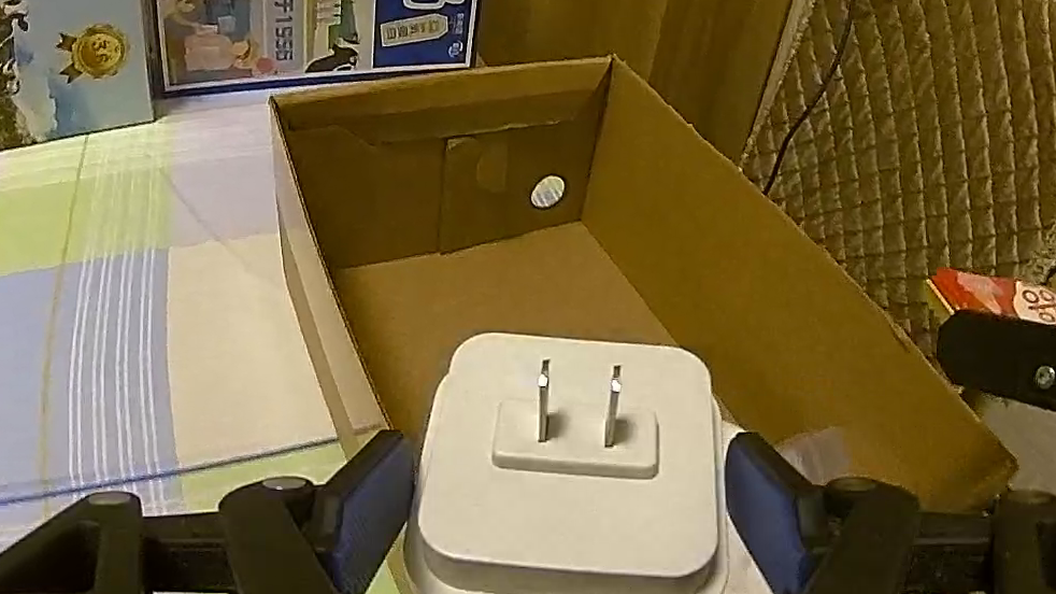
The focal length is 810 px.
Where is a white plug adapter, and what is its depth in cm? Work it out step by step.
Pixel: (571, 465)
Opposite edges: (417, 480), (723, 504)
Size in the image = √((723 - 417)² + (504 - 480)²) = 307 px
True size ≈ 5.5 cm
Depth = focal length · true size / size in the image = 810 · 5.5 / 307 = 14.5 cm
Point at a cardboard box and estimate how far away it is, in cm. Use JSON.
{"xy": [416, 237], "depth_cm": 49.0}
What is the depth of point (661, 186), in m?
0.462
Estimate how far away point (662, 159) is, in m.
0.456
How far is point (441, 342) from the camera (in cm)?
45.2
